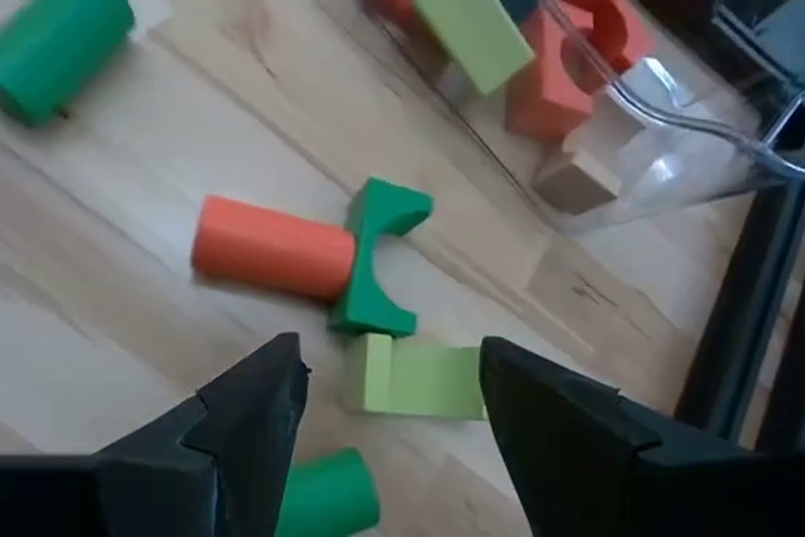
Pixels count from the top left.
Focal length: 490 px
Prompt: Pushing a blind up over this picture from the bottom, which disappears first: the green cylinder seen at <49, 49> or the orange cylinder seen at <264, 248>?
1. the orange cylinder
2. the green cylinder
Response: 1.

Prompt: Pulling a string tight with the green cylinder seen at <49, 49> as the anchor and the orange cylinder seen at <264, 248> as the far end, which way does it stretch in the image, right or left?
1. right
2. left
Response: 1.

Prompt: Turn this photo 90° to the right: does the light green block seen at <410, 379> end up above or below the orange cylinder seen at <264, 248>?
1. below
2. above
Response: 1.

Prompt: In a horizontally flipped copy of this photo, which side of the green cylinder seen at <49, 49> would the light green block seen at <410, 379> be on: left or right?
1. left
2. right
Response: 1.

